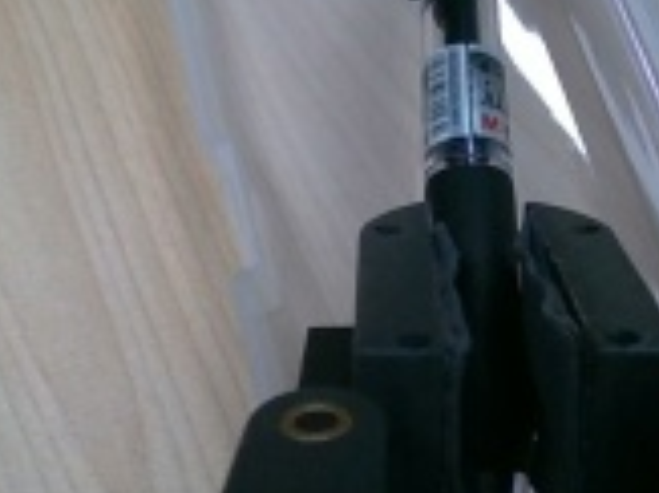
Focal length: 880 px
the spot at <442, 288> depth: 9 centimetres
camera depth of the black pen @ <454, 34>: 11 centimetres
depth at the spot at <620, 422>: 7 centimetres
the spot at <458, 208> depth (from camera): 10 centimetres
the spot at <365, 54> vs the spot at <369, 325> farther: the spot at <365, 54>
